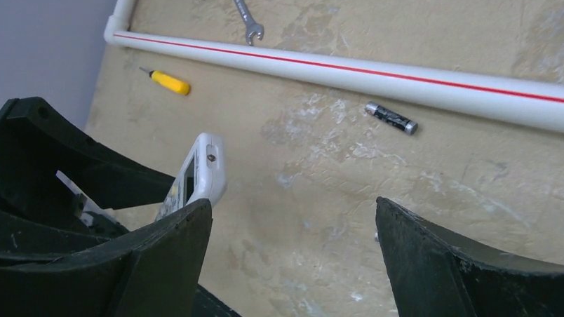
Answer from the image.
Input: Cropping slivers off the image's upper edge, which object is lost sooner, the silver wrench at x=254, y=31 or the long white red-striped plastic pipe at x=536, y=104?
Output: The silver wrench
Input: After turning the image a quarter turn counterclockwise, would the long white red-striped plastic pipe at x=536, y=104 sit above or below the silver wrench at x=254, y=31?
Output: Above
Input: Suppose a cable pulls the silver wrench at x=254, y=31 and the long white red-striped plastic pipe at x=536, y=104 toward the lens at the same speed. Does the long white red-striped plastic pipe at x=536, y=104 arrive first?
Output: Yes
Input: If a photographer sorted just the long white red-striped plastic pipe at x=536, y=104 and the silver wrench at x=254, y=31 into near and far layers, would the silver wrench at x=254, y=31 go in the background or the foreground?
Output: The background
